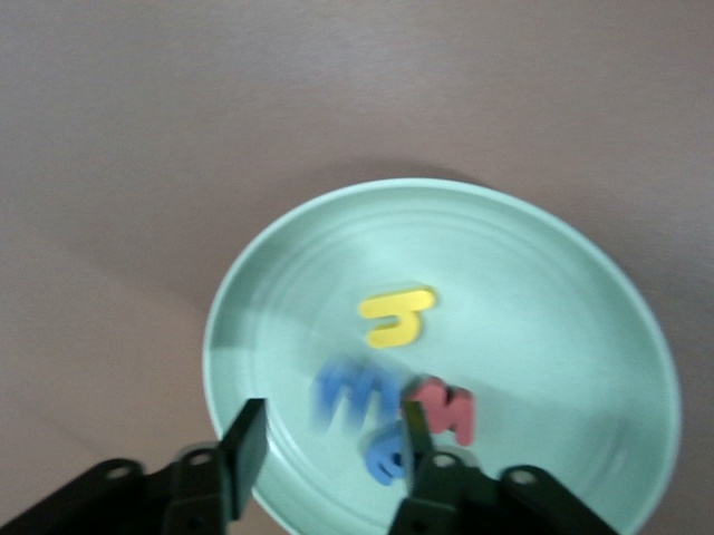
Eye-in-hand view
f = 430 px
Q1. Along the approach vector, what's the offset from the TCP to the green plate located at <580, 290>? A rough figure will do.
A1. 0.01 metres.

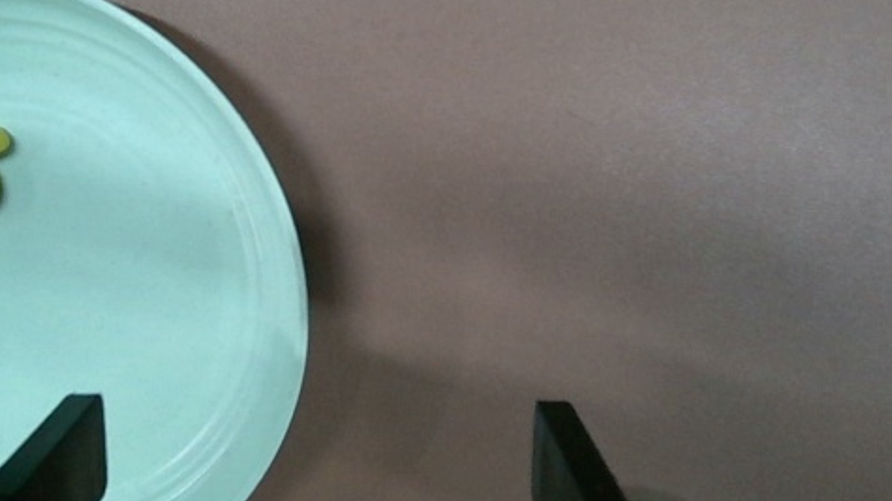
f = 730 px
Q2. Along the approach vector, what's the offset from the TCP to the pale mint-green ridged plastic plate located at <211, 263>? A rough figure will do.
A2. 0.07 metres.

